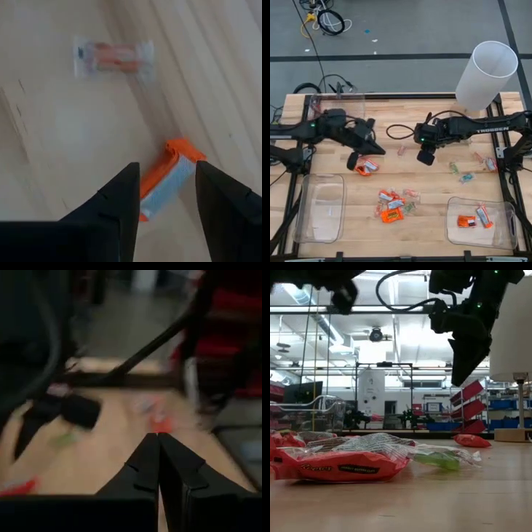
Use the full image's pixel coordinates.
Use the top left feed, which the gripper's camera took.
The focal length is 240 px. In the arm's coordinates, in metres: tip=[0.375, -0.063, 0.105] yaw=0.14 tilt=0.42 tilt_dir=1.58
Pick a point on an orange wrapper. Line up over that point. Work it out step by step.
Orange wrapper: pixel (168, 183)
Spot straight below the gripper: (143, 158)
Gap right in the image: about 0.020 m
Gap up in the image: about -0.021 m
Image right, in the arm's axes = (cos(yaw), sin(yaw)) = (cos(0.14), sin(0.14)) = (0.990, 0.140)
Image up, in the arm's axes = (-sin(yaw), cos(yaw)) = (-0.140, 0.990)
Move = gap right * image right + gap up * image up = 0.020 * (0.990, 0.140) + (-0.021) * (-0.140, 0.990) = (0.023, -0.018) m
Target = tip + move = (0.375, -0.063) + (0.023, -0.018) = (0.398, -0.081) m
Length of the move = sqrt(0.023^2 + (-0.018)^2) = 0.029 m
Lined up before moving (within 0.02 m)? 0.029 >= 0.02, so no
